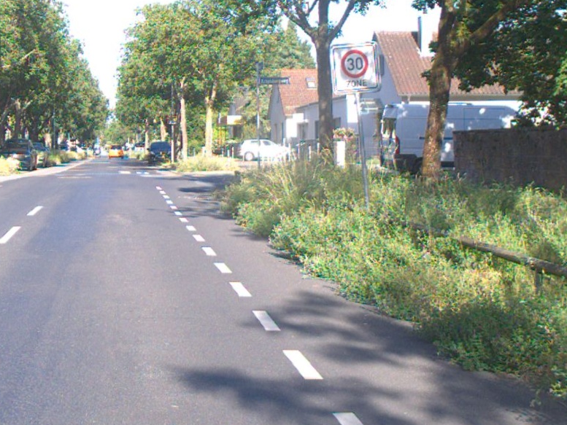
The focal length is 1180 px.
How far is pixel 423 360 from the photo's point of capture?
870 cm

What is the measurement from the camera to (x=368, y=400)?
23.8 ft

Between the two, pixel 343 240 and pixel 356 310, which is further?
pixel 343 240

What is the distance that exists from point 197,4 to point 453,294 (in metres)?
44.2

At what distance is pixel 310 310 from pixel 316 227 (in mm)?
4399

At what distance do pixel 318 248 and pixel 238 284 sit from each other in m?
2.20

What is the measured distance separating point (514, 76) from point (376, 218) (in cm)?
1828

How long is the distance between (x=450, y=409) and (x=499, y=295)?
8.88ft

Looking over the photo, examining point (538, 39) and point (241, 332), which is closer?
point (241, 332)

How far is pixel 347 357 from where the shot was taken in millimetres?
8549

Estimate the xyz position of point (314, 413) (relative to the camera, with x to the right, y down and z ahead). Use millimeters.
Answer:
(168, 1079, 6814)

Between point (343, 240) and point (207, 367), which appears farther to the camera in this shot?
point (343, 240)

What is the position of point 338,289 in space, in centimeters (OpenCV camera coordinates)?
(55, 75, 1235)

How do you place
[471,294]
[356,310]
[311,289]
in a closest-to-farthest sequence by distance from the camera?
1. [471,294]
2. [356,310]
3. [311,289]

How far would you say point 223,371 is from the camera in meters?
8.00

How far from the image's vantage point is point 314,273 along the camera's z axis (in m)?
13.7

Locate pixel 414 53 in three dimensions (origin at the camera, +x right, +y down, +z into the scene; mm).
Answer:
(6079, -7076, 55600)

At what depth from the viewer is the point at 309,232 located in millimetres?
15096

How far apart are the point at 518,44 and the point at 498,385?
19.8 m

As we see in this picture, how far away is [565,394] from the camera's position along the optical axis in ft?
21.8

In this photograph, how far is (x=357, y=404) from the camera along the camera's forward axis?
7.20 metres

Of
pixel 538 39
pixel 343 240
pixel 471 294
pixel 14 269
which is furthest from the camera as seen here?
pixel 538 39

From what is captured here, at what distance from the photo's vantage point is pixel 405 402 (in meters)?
7.14
